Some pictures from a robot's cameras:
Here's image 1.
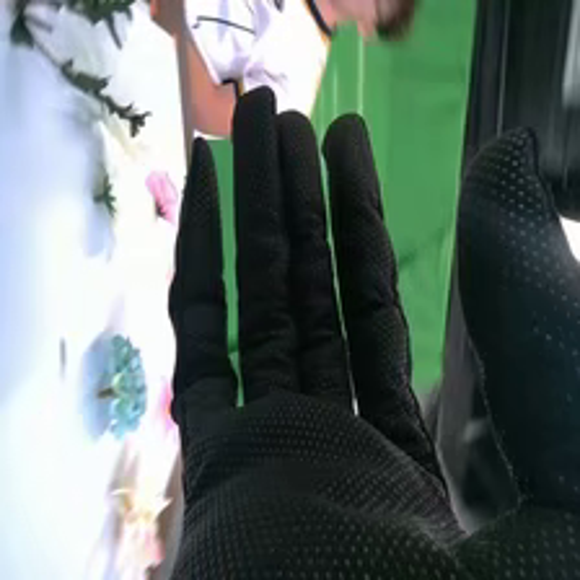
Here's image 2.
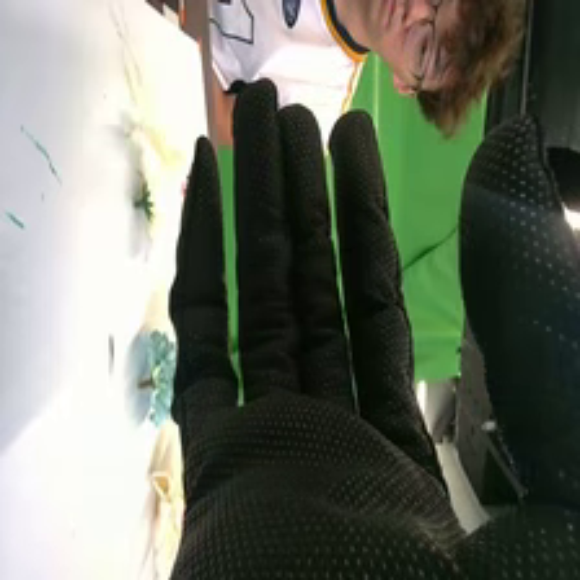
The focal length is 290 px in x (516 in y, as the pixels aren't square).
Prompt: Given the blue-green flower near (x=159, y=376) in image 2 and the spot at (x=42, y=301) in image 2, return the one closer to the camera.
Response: the spot at (x=42, y=301) in image 2

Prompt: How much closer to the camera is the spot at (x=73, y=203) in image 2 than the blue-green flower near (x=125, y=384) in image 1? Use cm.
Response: 3.3 cm

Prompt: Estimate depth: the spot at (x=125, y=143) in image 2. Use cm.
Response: roughly 22.9 cm

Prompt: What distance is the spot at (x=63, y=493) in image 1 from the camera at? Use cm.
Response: roughly 17.9 cm

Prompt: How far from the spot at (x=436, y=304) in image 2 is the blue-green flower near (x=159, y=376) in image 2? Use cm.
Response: roughly 141.1 cm

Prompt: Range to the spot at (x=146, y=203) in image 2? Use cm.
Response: roughly 25.0 cm

